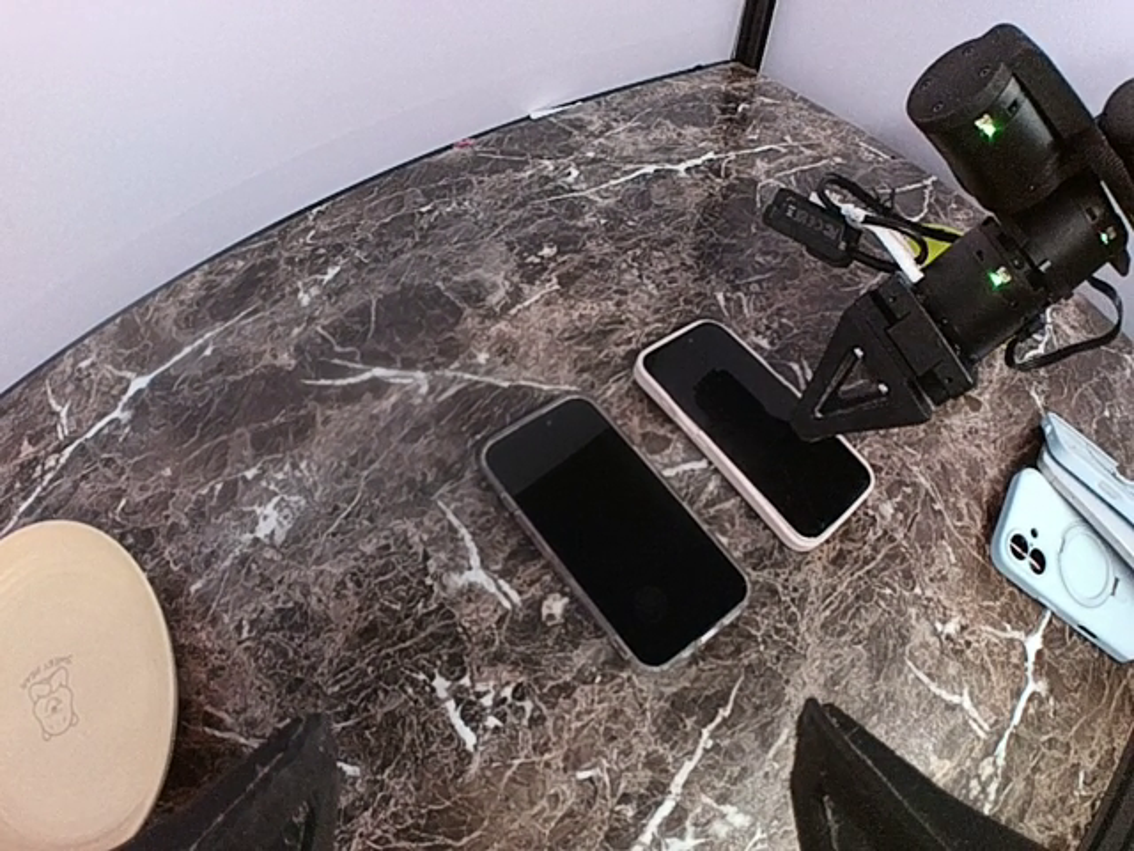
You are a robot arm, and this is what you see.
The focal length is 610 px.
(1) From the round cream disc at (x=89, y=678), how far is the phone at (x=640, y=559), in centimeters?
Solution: 30.4 cm
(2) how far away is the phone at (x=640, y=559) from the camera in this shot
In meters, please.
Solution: 0.292 m
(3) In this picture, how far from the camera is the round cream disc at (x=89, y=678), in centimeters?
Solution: 24.1 cm
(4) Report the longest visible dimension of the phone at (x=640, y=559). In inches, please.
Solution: 5.9 in
